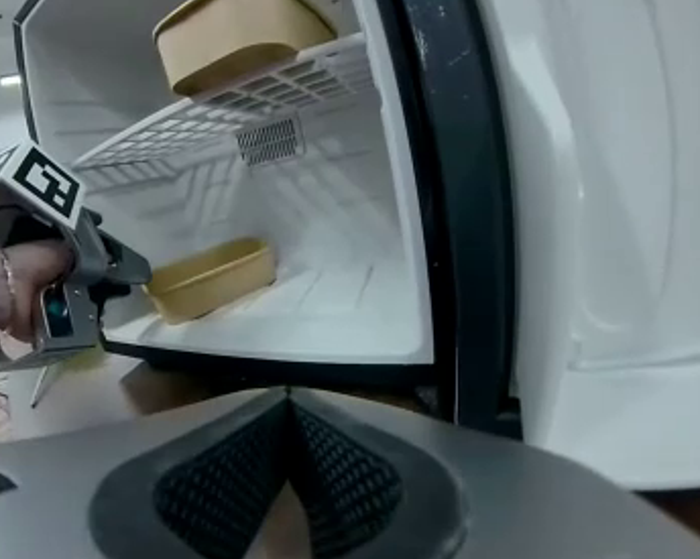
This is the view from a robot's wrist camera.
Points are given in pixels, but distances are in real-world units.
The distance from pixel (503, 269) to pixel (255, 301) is 28 centimetres.
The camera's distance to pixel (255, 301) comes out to 35 centimetres.
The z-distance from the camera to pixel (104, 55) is 27 centimetres.
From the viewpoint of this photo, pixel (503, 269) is 13 centimetres away.
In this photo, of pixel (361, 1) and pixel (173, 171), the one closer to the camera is pixel (361, 1).
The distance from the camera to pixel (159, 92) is 37 centimetres.
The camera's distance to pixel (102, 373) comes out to 33 centimetres.
